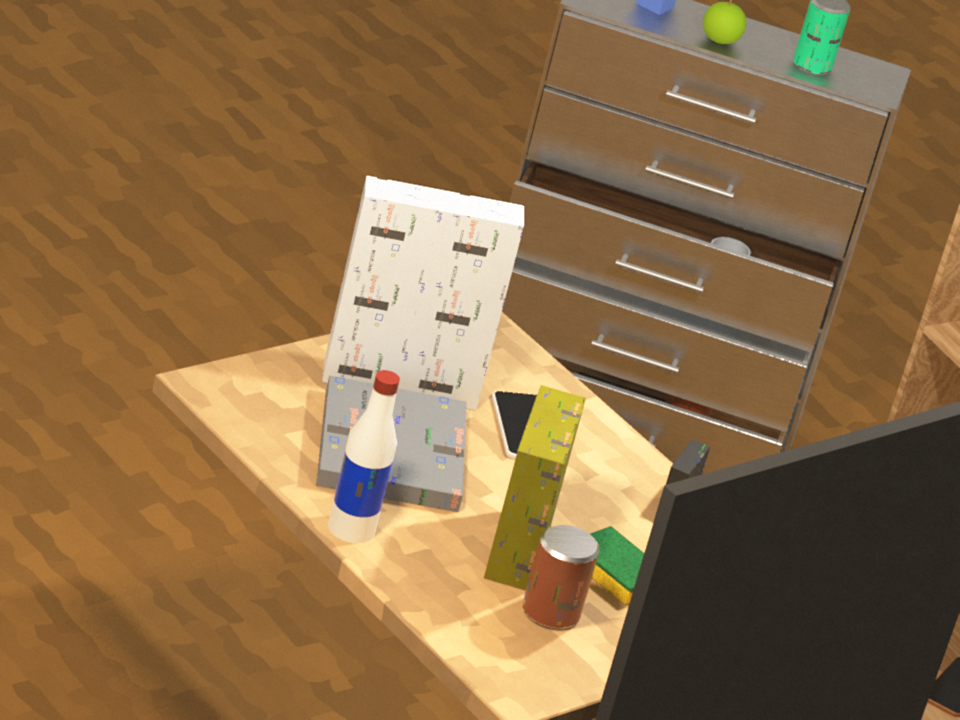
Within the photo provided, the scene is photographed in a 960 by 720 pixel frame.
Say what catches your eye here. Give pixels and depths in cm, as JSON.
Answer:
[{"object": "can", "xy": [560, 576], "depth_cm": 441.9}, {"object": "bottle", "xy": [366, 465], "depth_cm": 446.3}]

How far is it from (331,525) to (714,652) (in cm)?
59.0

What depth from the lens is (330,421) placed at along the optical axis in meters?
4.690

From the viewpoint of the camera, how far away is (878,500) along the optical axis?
4.212m

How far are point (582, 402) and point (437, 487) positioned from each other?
22.6 cm

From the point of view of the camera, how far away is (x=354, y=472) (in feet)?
14.677

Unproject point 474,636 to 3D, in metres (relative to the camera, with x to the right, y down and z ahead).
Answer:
(-0.007, 0.335, 4.420)

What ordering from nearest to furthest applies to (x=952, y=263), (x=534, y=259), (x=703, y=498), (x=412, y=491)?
(x=703, y=498), (x=412, y=491), (x=952, y=263), (x=534, y=259)

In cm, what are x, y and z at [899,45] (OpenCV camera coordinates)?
(89.7, -67.3, 780.0)

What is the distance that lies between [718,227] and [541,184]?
1.026ft

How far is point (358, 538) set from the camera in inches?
178.12

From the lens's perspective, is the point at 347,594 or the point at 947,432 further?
the point at 347,594

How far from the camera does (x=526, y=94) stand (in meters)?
7.260

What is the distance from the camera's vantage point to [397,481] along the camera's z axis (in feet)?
15.123

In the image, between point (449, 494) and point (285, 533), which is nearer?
point (449, 494)

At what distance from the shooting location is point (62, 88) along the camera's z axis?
6.888m

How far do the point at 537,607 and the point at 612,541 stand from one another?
19.1cm

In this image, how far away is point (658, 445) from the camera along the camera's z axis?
20.281 feet
